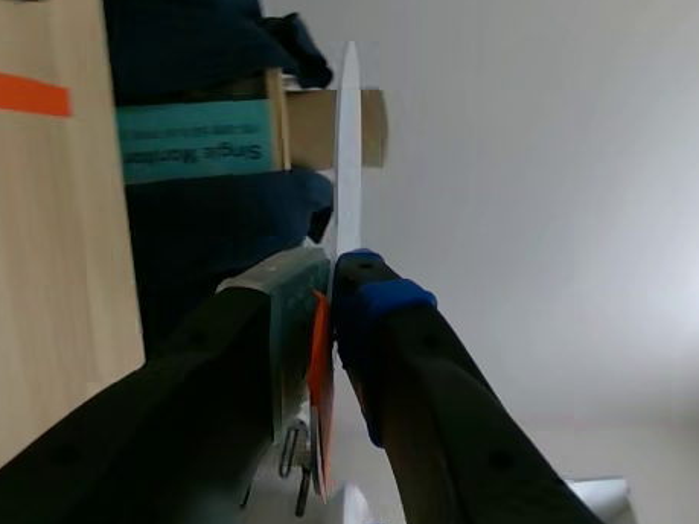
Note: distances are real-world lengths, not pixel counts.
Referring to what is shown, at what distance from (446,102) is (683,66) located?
431 millimetres

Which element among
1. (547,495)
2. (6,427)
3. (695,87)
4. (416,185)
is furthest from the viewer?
(416,185)

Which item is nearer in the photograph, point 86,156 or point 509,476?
point 509,476

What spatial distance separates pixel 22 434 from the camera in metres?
0.332

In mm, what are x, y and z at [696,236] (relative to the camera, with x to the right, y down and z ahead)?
(835, -60, 1372)

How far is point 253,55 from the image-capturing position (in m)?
0.515

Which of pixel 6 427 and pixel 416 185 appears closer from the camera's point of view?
pixel 6 427

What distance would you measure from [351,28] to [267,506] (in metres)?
2.059

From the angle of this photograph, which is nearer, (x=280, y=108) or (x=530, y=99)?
(x=280, y=108)

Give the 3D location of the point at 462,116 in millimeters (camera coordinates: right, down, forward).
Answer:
(218, -281, 1137)

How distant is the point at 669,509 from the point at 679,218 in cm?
136.7

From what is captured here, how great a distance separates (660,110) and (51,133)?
3.567 ft

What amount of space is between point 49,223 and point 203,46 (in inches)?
8.46

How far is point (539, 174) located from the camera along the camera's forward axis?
124.0 cm

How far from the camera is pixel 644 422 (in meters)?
2.223

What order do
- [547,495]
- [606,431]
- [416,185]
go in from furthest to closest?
[606,431] → [416,185] → [547,495]

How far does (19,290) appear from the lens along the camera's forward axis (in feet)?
1.105

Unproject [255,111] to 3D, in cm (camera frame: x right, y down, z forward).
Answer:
(-8.4, -13.4, 53.7)

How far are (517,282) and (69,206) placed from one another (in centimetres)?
131.3

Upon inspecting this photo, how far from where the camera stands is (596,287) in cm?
154.9

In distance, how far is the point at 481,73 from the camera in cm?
106.5

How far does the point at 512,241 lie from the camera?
55.83 inches

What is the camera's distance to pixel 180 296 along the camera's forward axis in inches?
22.19
